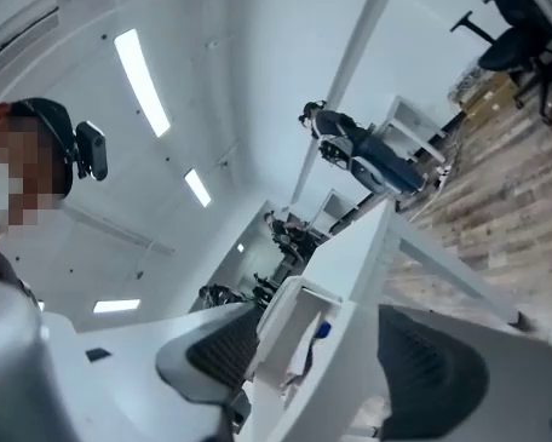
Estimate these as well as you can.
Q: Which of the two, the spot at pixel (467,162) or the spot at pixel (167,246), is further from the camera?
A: spot at pixel (167,246)
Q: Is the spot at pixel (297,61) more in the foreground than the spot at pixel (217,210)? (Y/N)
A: Y
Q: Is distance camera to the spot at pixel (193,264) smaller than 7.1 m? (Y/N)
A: Y
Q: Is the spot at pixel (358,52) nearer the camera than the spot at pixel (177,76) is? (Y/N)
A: Y
